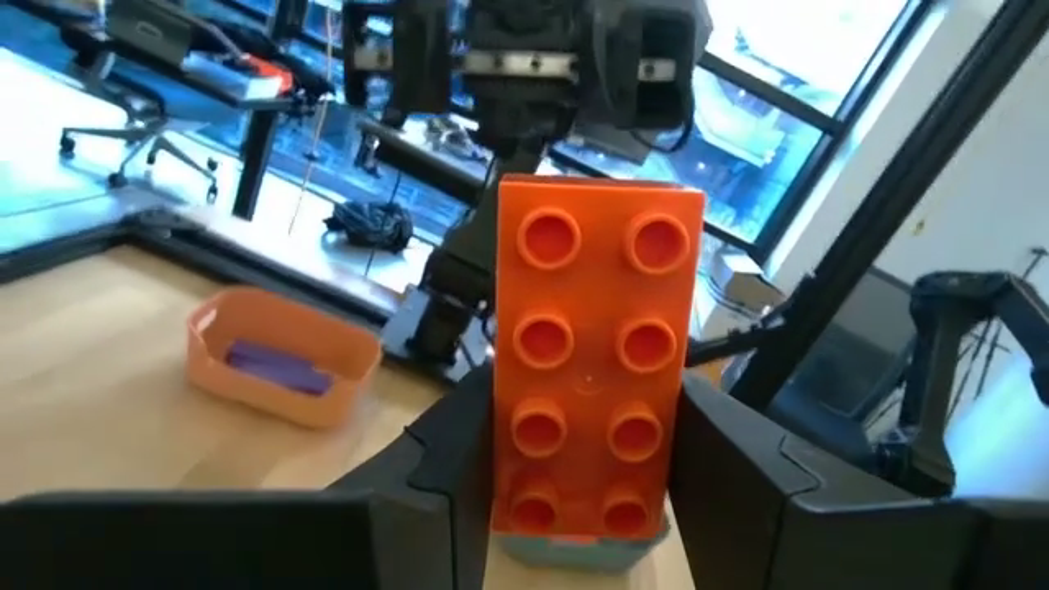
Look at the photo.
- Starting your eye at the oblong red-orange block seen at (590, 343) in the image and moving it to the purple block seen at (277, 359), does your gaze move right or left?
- Left.
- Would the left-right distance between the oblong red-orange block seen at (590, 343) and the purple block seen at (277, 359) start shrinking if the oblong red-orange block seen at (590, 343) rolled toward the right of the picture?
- No.
